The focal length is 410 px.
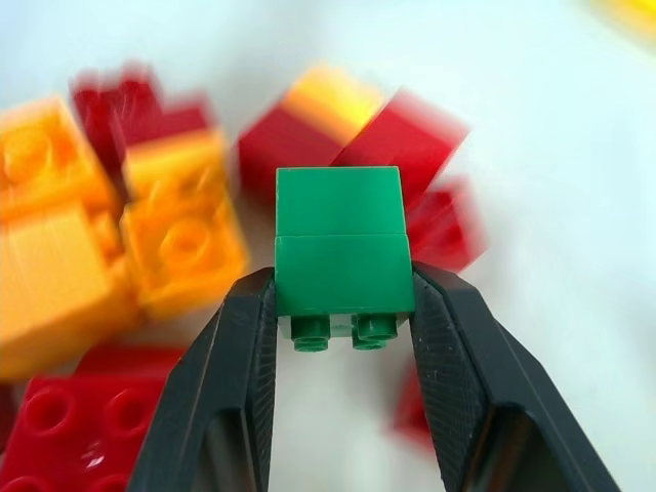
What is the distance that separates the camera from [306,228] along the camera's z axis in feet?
0.314

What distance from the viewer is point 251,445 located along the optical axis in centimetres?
6.2

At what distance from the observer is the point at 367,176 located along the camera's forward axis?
0.103 meters

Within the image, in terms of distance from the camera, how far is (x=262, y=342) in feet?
0.228

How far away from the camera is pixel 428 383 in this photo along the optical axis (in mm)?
82

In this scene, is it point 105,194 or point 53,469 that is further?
point 105,194

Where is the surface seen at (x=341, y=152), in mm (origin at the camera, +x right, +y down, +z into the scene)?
(6, -31, 134)

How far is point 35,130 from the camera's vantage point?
0.405 feet

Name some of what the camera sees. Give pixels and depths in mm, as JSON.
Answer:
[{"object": "green block", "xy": [340, 251], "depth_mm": 93}]

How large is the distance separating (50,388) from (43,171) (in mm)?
66

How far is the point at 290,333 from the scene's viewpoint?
0.097 m

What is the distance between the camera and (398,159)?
13.4 cm

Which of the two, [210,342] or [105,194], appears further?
[105,194]

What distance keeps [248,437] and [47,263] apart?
0.074 metres

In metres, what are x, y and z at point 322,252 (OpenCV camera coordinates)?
(0.000, 0.002, 0.093)

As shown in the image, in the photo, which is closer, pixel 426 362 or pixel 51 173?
pixel 426 362

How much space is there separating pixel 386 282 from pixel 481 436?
37 mm

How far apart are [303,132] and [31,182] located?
83mm
